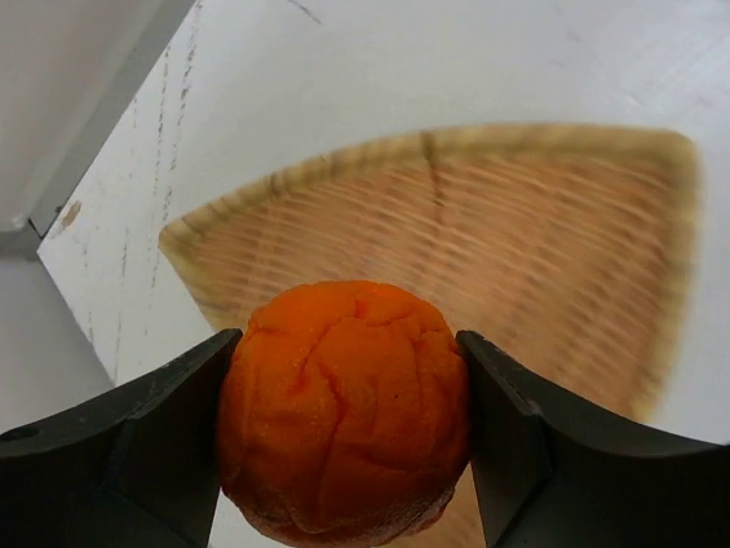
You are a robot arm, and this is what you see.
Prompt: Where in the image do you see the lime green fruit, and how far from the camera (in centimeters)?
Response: Lime green fruit not visible

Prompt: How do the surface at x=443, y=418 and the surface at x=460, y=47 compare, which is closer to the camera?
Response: The surface at x=443, y=418

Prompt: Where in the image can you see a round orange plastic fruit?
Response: x=344, y=415

